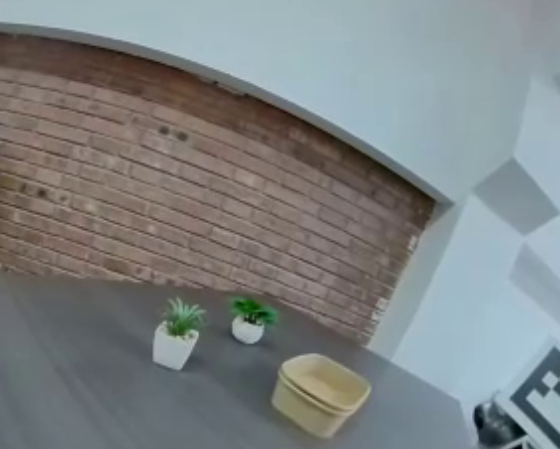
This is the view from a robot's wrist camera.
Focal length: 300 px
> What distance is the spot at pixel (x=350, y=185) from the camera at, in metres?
About 1.26 metres
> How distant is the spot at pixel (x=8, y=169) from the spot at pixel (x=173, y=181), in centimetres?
About 69 centimetres
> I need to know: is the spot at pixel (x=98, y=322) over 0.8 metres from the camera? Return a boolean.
False
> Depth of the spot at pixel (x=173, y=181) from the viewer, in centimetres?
About 112 centimetres
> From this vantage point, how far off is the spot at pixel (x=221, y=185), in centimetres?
About 115 centimetres
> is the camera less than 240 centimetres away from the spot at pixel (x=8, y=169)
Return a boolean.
True
